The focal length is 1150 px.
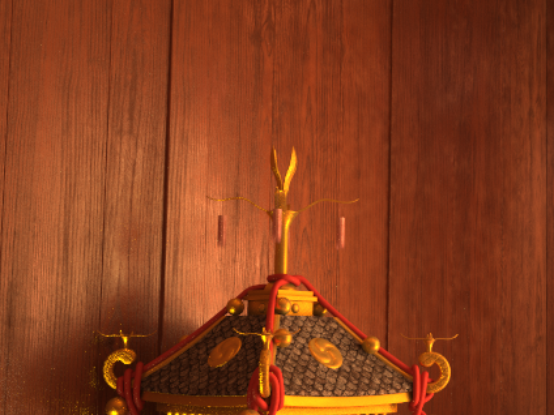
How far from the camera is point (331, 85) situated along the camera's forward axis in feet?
11.2

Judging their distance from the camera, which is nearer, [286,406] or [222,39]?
[286,406]

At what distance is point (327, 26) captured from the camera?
3.41 m

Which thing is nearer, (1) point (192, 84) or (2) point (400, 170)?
(1) point (192, 84)

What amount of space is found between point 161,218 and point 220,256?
0.20m

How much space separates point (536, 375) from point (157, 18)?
184 cm

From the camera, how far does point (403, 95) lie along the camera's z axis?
3.59 m

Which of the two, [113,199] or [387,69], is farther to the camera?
[387,69]

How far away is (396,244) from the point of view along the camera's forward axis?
3.51 meters

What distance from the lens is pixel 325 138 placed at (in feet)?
11.1

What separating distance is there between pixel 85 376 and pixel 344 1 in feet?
4.49

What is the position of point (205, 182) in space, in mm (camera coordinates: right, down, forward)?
(-180, -65, 3062)

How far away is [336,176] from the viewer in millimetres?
3383

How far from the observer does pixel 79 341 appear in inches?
110

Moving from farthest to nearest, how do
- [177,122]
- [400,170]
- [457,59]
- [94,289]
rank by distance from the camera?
1. [457,59]
2. [400,170]
3. [177,122]
4. [94,289]

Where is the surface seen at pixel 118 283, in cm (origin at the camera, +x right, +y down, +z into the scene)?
(-38, 19, 288)

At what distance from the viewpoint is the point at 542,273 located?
4.01 meters

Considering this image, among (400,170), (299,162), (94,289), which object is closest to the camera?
(94,289)

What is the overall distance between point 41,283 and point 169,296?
343 millimetres

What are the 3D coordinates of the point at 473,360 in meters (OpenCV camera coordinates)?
(0.64, 0.50, 3.72)

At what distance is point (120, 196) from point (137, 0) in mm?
496

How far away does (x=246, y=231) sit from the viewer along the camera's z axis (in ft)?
10.3

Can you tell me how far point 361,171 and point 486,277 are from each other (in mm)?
658
